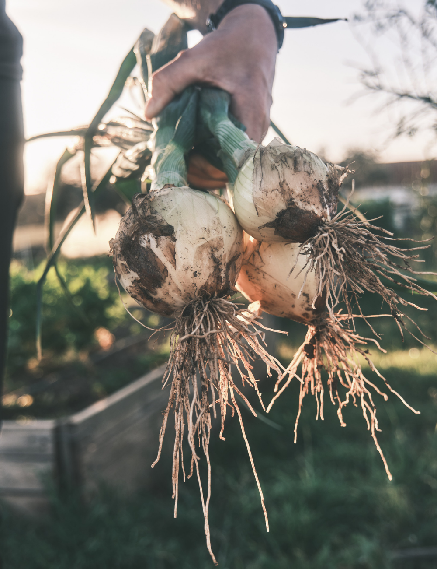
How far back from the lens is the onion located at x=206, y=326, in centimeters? The onion located at x=206, y=326 lies at roughly 39.9 cm from the camera.
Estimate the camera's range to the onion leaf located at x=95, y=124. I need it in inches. The camera is separated from the onion leaf located at x=95, y=124 by 20.9 in.
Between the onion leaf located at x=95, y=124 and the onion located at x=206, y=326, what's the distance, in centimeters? distance from the onion leaf located at x=95, y=124 to the onion located at x=206, y=326 is roughly 24.3 cm
